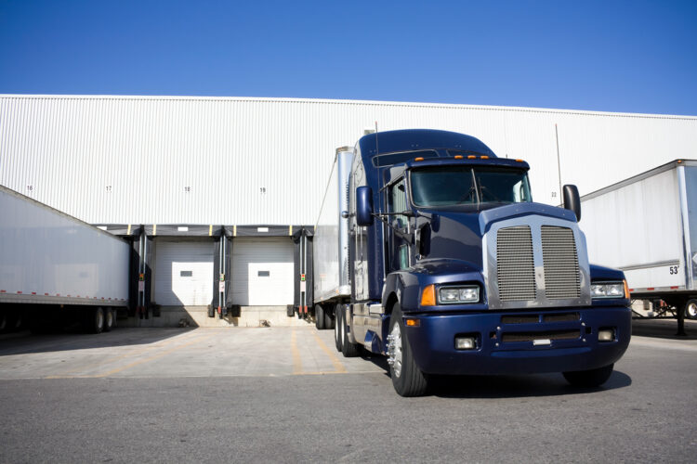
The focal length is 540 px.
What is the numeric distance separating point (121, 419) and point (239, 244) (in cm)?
2309

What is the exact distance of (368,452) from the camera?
12.2 feet

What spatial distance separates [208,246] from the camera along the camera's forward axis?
27.6 m

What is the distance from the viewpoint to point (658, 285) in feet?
40.9

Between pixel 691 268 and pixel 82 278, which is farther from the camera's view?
pixel 82 278

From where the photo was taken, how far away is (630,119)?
104 ft

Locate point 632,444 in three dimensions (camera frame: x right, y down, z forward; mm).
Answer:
(1954, 1462, 3750)

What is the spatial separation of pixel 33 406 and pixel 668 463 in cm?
576

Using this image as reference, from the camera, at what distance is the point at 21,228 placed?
1362 centimetres

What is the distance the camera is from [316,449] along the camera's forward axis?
3.83 m

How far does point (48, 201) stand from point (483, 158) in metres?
26.7

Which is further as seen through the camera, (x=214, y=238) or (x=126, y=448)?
(x=214, y=238)

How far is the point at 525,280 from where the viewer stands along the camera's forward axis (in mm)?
5289

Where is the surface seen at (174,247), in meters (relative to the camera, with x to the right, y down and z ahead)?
(-8.80, 0.77, 27.52)

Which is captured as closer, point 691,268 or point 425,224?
point 425,224

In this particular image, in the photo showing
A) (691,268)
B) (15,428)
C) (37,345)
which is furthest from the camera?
(37,345)

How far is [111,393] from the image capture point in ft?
21.4

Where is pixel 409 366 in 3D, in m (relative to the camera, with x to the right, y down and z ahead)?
(0.63, 1.39, 5.65)

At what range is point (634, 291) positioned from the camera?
13320mm

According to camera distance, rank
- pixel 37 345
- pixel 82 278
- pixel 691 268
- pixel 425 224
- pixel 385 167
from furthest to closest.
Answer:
1. pixel 82 278
2. pixel 37 345
3. pixel 691 268
4. pixel 385 167
5. pixel 425 224

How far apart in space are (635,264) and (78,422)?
41.8ft

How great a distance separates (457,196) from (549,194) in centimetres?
2583

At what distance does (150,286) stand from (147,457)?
23419 mm
